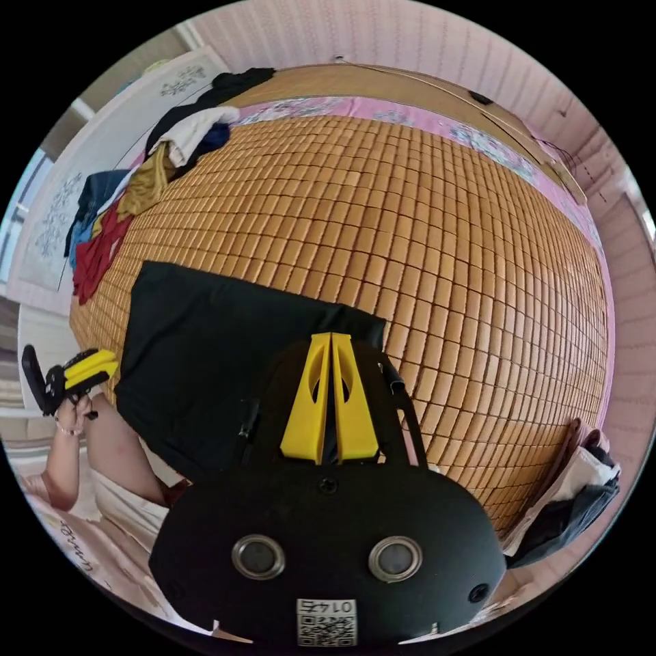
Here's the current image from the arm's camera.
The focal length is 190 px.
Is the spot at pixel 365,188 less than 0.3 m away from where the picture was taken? Yes
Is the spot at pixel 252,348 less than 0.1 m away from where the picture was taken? No
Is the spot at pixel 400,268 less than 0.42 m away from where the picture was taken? Yes
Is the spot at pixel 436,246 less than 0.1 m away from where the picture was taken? No
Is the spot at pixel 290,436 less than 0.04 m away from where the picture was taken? No
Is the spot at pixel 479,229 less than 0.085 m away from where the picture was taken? No
